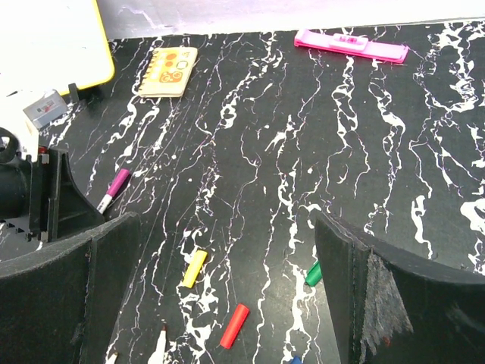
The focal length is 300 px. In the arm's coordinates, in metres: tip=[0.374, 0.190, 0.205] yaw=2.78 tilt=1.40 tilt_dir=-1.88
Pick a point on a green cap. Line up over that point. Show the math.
Green cap: at (314, 276)
Spot straight below the gripper: (279, 286)
Gap right in the image ≈ 0.036 m
Gap up in the image ≈ 0.006 m
Image right, in the arm's axes = (cos(yaw), sin(yaw)) = (cos(2.78), sin(2.78)) = (-0.935, 0.354)
Image up, in the arm's axes = (-sin(yaw), cos(yaw)) = (-0.354, -0.935)
Move = gap right × image right + gap up × image up = 0.036 × (-0.935, 0.354) + 0.006 × (-0.354, -0.935) = (-0.036, 0.007) m
New position = tip + move = (0.374, 0.190) + (-0.036, 0.007) = (0.338, 0.197) m
Length of the move = √((-0.036)² + 0.007²) = 0.037 m
Lined up before moving (within 0.02 m)? 0.037 ≥ 0.02, so no
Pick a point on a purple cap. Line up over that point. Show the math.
Purple cap: at (123, 174)
Spot straight below the gripper: (279, 286)
Gap right in the image ≈ -0.204 m
Gap up in the image ≈ 0.158 m
Image right, in the arm's axes = (cos(yaw), sin(yaw)) = (cos(2.78), sin(2.78)) = (-0.935, 0.354)
Image up, in the arm's axes = (-sin(yaw), cos(yaw)) = (-0.354, -0.935)
Move = gap right × image right + gap up × image up = -0.204 × (-0.935, 0.354) + 0.158 × (-0.354, -0.935) = (0.135, -0.220) m
New position = tip + move = (0.374, 0.190) + (0.135, -0.220) = (0.509, -0.030) m
Length of the move = √(0.135² + (-0.220)²) = 0.258 m
Lined up before moving (within 0.02 m)? 0.258 ≥ 0.02, so no
